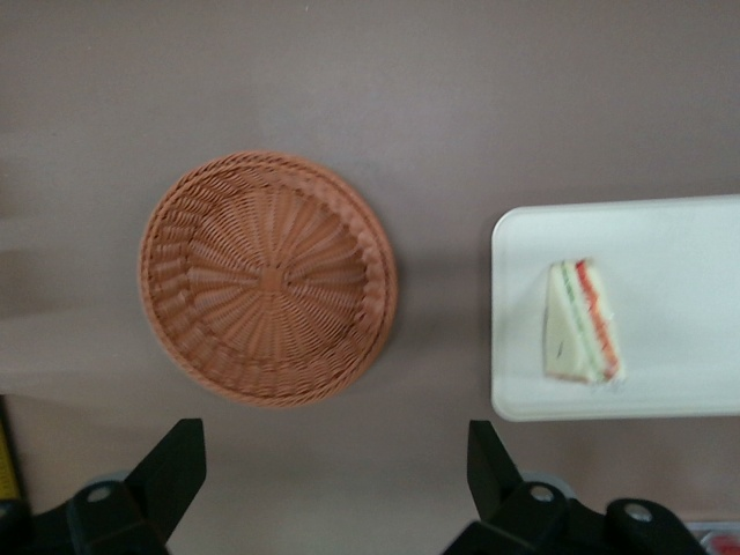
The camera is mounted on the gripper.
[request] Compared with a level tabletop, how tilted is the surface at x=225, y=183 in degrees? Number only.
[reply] 57
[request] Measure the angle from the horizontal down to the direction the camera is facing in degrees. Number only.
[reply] 78
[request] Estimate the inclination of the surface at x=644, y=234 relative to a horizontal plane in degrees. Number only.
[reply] 0
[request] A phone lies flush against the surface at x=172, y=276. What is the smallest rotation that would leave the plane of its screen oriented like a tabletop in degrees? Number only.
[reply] 55
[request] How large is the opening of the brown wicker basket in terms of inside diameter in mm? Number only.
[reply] 275
